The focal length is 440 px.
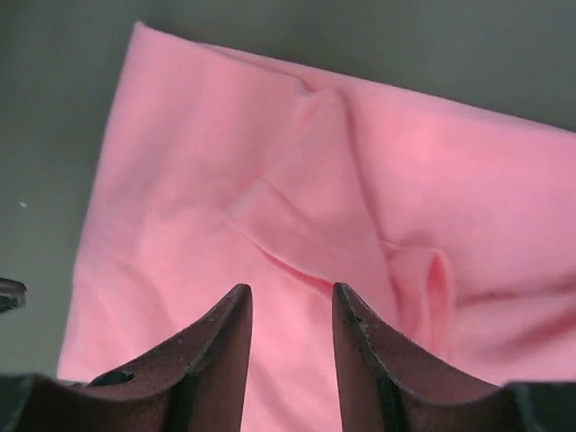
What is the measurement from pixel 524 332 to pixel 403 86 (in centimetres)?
12.4

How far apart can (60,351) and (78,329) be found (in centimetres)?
4.4

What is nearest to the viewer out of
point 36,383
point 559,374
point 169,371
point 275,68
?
point 36,383

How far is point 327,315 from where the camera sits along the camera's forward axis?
0.203 m

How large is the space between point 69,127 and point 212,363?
0.753 feet

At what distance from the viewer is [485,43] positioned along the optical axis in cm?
19.8

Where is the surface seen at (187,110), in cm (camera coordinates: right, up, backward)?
(-5.1, 5.4, -22.8)

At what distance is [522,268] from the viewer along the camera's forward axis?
18.4 cm

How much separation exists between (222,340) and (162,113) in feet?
0.548

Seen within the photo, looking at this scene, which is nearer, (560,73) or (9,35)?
(560,73)

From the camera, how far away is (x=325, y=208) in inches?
8.13

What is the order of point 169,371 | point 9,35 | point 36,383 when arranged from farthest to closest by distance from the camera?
point 9,35, point 169,371, point 36,383

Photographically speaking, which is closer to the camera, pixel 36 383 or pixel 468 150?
pixel 36 383

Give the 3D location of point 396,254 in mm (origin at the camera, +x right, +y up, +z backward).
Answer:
(48, -17, -195)

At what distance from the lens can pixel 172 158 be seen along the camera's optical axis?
0.228 metres

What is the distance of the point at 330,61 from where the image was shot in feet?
0.715

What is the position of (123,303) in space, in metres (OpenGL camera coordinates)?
(-0.087, -0.046, -0.232)

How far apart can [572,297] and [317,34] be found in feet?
0.550

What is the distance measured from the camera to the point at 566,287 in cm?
18.1

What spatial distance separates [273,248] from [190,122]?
8.0 cm

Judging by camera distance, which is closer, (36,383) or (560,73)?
(36,383)

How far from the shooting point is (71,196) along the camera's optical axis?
26.4cm

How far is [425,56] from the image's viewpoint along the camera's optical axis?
8.07 inches
